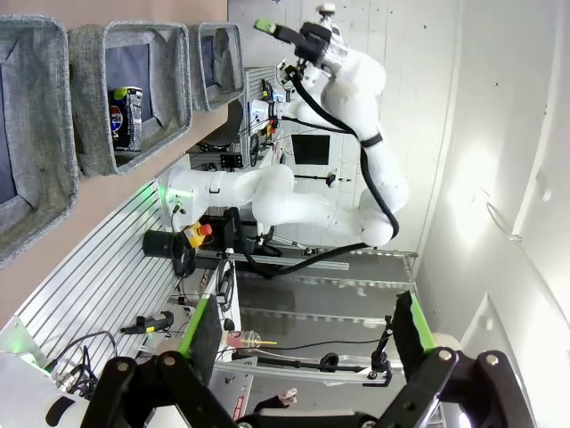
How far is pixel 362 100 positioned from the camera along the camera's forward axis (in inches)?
26.74

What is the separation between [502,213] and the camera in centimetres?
205.7

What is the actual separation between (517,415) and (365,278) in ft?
12.940

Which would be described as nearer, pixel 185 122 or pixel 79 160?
pixel 79 160

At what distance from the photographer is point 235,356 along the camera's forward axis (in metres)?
1.314

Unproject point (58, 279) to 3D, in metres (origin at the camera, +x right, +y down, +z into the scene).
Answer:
(-0.461, 0.123, 0.525)

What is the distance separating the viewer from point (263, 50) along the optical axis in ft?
10.821

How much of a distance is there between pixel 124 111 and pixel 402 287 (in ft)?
12.192

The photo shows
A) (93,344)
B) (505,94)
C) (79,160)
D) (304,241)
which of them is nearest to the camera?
(79,160)

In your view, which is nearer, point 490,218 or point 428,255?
point 490,218

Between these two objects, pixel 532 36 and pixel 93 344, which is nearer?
pixel 93 344

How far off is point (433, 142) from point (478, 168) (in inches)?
36.40

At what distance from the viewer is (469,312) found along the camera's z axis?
2364 millimetres

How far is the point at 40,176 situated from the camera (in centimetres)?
31.5

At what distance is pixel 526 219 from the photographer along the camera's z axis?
1748 mm

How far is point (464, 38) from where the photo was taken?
268.8cm

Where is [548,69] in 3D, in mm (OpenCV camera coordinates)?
(1686, -958, 1423)

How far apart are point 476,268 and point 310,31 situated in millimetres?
2460

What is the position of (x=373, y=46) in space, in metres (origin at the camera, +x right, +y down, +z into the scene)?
(0.922, -1.836, 3.047)

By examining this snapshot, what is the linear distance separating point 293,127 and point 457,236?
1.886m

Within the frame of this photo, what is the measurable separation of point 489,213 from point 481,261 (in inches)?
15.65

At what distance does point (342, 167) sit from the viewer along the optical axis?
3.650 m

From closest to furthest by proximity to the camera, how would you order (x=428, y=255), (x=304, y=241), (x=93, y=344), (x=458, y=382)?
(x=458, y=382) → (x=93, y=344) → (x=428, y=255) → (x=304, y=241)
